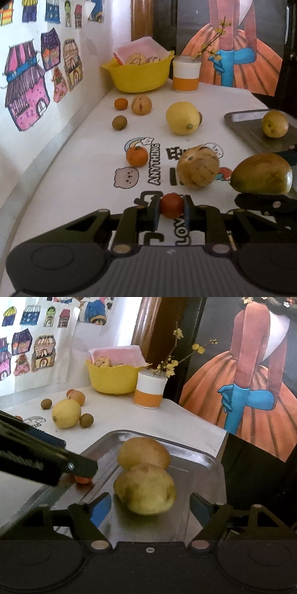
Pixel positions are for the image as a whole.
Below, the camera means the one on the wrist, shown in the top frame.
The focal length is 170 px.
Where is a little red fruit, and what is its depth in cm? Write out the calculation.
Position in the image: (170, 204)
Edges: (172, 192), (172, 218)
Size in the image = 218 − 192 = 26 px
True size ≈ 2.3 cm
Distance from the camera = focal length × true size ÷ size in the image = 170 × 2.3 ÷ 26 = 15.0 cm
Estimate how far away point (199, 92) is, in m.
0.470
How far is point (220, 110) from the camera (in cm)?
37.8
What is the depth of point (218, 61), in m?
0.710
